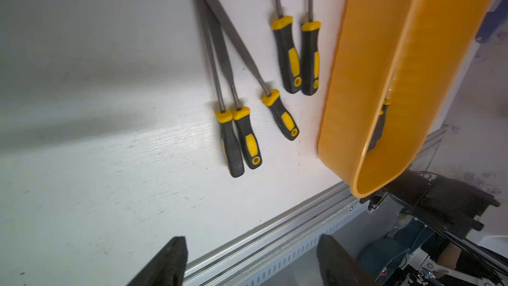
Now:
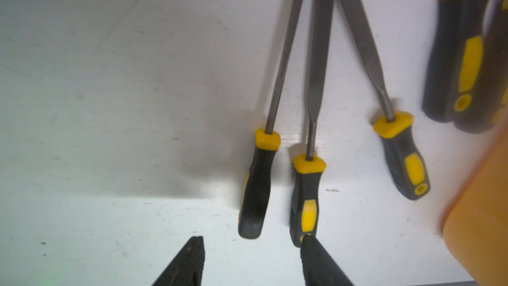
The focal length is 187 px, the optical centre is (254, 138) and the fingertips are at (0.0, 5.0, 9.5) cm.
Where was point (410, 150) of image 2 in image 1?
[283, 111]
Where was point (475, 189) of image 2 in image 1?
[323, 125]
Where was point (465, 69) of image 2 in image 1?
[292, 65]
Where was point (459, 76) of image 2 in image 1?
[291, 68]
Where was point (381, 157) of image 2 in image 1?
[272, 120]
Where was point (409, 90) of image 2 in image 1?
[274, 78]
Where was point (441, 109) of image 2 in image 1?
[290, 86]
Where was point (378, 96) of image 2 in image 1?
[259, 82]
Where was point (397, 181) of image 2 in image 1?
[282, 131]
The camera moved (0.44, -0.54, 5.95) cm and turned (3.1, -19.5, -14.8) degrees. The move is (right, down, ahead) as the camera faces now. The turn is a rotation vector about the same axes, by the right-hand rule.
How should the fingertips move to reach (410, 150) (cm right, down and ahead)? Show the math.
Match in image 1: (283, 111)
Lens distortion: small
With the camera's turn undone = (283, 111) rotated by (-3.1, 19.5, 14.8) degrees = (359, 137)
Parallax in x = 359 - 410 = -51 px
Pixels from centre = 359 - 254 = 105 px
Depth = (focal length · move right - pixels from centre · move ahead) / parallax = (187 · 0.44 - 105 · 5.95) / (-51) = (82.28 - 624.75) / (-51) = -542.47 / (-51) = 10.6 cm
Right of the camera = (x - centre x) · depth / focal length = (410 - 254) · 10.6 / 187 = 8.8 cm
Down from the camera = (y - centre y) · depth / focal length = (150 - 138) · 10.6 / 187 = 0.7 cm
From the fingertips = (right, down, depth) - fingertips = (8.8, 0.7, 10.6) - (0.0, 5.0, 9.5) = (8.8, -4.3, 1.1) cm
Would the fingertips close on that exact spot? no
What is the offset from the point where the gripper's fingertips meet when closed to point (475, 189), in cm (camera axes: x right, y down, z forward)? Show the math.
Match in image 1: (323, 125)
Lens distortion: small
With the camera's turn undone = (323, 125) rotated by (-3.1, 19.5, 14.8) degrees = (409, 165)
Parallax in x = 409 - 475 = -66 px
Pixels from centre = 409 - 254 = 155 px
Depth = (focal length · move right - pixels from centre · move ahead) / parallax = (187 · 0.44 - 155 · 5.95) / (-66) = (82.28 - 922.25) / (-66) = -839.97 / (-66) = 12.7 cm
Right of the camera ≈ 15.1 cm
Down from the camera ≈ 3.2 cm
From the fingertips = (right, down, depth) - fingertips = (15.1, 3.2, 12.7) - (0.0, 5.0, 9.5) = (15.1, -1.8, 3.2) cm
Would the fingertips close on that exact spot? no
